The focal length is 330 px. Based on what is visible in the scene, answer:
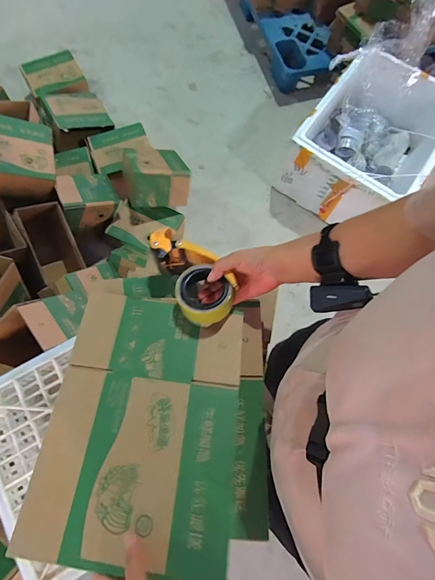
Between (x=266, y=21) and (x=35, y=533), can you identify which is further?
(x=266, y=21)

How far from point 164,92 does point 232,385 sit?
5.219ft

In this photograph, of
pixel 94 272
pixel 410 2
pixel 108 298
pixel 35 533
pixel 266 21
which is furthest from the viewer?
pixel 266 21

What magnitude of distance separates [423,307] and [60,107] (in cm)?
155.6

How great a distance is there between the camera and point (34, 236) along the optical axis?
43.71 inches

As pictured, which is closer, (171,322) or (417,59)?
(171,322)

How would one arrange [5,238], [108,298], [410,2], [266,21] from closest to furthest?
[108,298], [5,238], [410,2], [266,21]

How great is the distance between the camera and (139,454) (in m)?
0.451

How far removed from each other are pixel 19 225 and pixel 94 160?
46.9cm

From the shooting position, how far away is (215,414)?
531mm

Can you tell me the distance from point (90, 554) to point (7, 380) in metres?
0.372

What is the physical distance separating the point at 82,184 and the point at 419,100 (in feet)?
4.956

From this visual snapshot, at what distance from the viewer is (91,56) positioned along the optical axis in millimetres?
1614

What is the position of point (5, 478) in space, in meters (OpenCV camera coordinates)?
(-0.408, 0.357, 0.611)

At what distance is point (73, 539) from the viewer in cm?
39.9

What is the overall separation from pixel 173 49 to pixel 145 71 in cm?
25.0

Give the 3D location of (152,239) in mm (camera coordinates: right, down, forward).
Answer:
(-110, -84, 524)

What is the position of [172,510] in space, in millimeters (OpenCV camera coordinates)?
(-62, 280, 430)

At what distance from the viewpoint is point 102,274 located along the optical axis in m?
1.007

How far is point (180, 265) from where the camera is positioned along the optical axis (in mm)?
568

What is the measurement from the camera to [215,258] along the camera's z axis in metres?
0.514

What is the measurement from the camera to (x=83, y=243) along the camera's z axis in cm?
129.5
